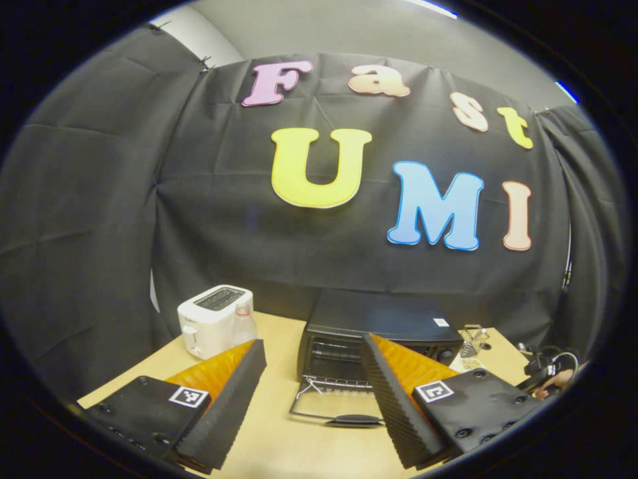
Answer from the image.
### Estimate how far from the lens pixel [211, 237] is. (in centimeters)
Roughly 75 cm.

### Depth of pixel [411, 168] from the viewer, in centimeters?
66 cm from the camera.

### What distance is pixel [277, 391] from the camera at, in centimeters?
It's roughly 37 cm from the lens.

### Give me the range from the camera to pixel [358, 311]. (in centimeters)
That's 48 cm.

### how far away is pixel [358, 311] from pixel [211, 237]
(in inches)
I'd say 24 in.

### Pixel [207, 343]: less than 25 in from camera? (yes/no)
Yes.

